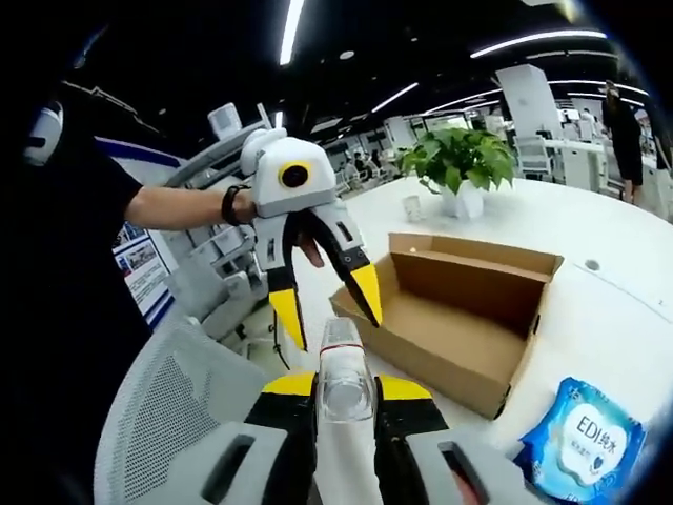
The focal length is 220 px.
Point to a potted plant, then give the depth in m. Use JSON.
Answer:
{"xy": [457, 163], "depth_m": 0.516}

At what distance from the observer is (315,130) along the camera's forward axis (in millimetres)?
4999

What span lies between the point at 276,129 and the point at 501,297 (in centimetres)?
35.3

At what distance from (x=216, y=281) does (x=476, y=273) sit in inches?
76.31

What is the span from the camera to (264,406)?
67 millimetres

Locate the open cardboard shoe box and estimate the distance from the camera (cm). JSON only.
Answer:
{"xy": [463, 305], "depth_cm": 34.0}

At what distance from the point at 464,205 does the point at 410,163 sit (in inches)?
8.41

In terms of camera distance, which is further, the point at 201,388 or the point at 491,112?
the point at 491,112

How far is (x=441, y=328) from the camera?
0.322 meters

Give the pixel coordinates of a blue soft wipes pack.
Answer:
[584, 437]

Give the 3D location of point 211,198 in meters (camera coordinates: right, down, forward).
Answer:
(-0.195, -0.105, 0.267)

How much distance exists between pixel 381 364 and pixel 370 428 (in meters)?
0.106

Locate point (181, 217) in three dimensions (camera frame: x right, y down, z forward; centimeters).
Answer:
(-24.8, -8.0, 26.0)

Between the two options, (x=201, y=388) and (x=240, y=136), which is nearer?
(x=201, y=388)

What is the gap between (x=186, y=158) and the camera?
2830 mm

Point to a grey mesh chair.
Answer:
(168,421)

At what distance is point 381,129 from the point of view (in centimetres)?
516.3

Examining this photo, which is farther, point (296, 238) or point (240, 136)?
point (240, 136)

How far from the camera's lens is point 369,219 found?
38.91 inches

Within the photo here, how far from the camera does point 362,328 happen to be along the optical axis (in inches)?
12.41

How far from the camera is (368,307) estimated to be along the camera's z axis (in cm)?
17.3
